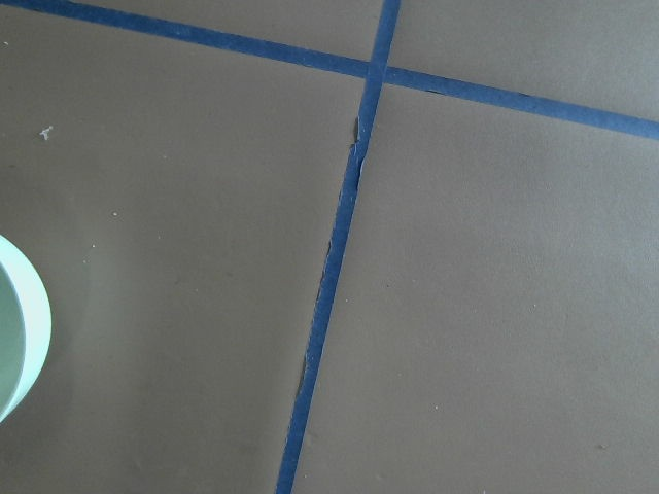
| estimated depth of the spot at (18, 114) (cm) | 29 |
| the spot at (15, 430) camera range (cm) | 31 |
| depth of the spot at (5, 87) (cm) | 29 |
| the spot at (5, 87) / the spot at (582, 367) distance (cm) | 40 |
